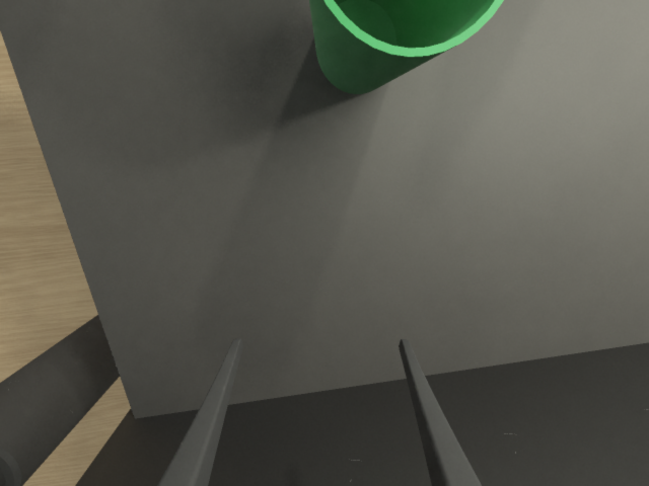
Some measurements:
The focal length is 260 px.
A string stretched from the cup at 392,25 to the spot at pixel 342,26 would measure 11.6 centimetres.
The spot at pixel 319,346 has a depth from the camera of 25.0 centimetres.
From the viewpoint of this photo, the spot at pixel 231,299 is 22.9 centimetres away.
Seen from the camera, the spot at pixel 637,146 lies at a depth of 23.1 centimetres.
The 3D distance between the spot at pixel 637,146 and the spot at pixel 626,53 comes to 7.9 centimetres.
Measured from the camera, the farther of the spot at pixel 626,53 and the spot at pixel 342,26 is the spot at pixel 626,53.
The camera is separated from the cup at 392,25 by 18.4 centimetres.
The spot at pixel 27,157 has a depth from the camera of 70.6 centimetres.
